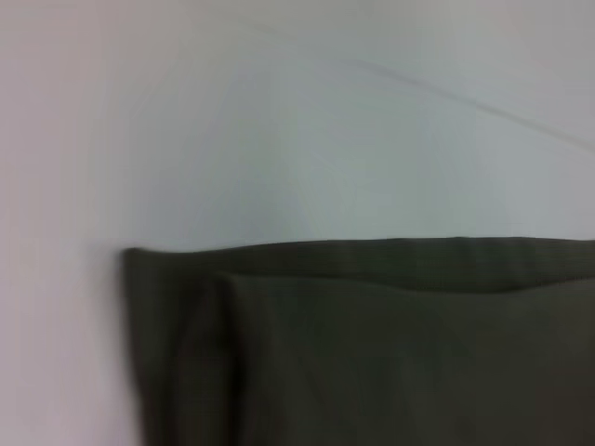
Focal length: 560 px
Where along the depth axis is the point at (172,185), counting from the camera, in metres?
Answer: 0.292 metres
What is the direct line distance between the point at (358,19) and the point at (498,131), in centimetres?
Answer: 17.8 centimetres
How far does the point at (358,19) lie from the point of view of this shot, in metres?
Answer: 0.474 metres
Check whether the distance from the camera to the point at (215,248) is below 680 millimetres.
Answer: yes
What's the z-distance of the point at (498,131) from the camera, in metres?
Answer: 0.544 metres
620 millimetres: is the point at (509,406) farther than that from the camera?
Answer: no
